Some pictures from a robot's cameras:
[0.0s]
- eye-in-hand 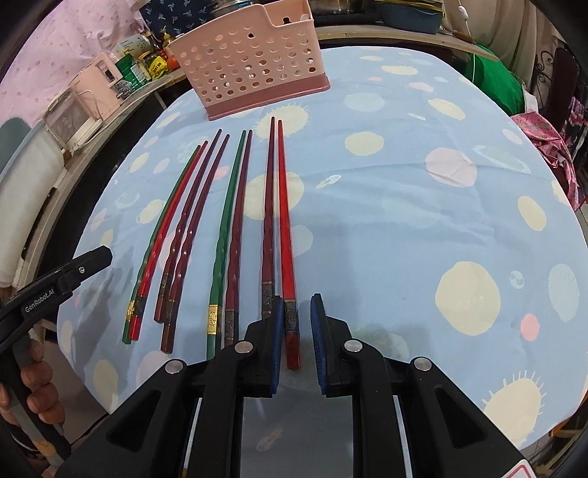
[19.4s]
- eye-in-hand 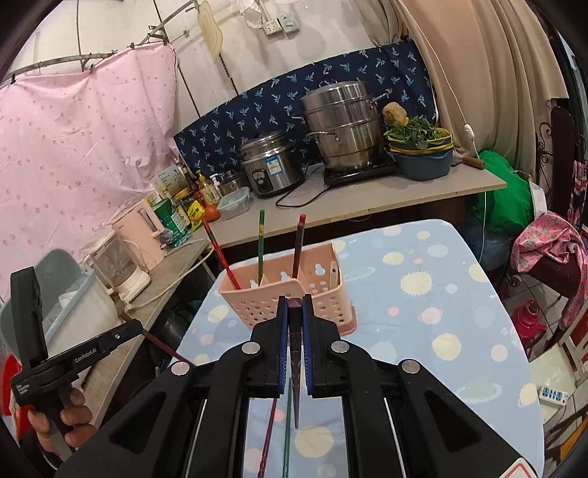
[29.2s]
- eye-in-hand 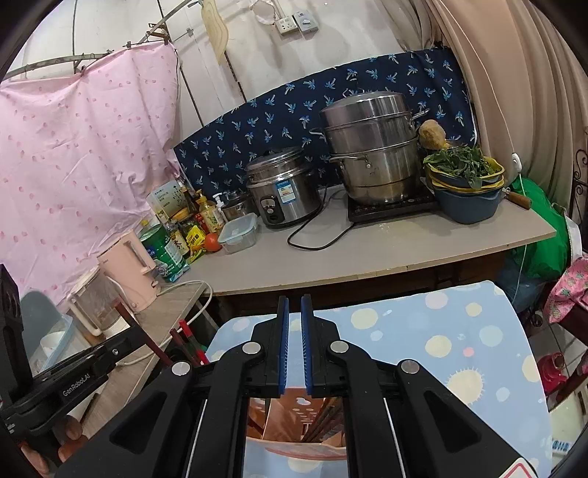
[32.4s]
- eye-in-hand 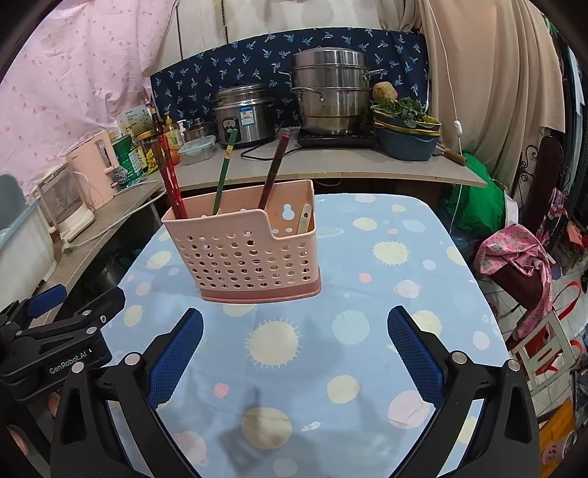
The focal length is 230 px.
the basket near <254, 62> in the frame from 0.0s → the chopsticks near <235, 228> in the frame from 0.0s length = 22 centimetres
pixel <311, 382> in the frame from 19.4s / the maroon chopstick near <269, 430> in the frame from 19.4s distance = 29 centimetres
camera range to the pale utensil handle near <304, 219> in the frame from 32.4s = 29 centimetres
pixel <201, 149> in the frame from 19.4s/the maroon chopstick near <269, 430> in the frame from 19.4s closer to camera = the maroon chopstick near <269, 430> in the frame from 19.4s
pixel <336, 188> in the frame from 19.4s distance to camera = 81 centimetres
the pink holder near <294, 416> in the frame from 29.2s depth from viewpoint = 23 centimetres
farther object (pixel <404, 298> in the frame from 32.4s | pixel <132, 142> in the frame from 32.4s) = pixel <132, 142> in the frame from 32.4s
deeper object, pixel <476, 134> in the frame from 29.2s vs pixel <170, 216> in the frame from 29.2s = pixel <170, 216> in the frame from 29.2s
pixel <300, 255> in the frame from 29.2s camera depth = 65 centimetres
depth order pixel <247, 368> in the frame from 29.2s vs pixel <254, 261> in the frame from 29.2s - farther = pixel <254, 261> in the frame from 29.2s
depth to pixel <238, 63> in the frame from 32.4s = 80 centimetres
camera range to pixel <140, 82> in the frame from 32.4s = 74 centimetres
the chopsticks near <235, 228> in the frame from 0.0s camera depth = 16 centimetres
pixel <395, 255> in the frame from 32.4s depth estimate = 36 centimetres
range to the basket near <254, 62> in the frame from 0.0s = 21 centimetres
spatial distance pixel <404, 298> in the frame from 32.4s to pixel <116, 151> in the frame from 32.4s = 98 centimetres
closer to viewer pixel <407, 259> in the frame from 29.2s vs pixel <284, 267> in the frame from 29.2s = pixel <407, 259> in the frame from 29.2s
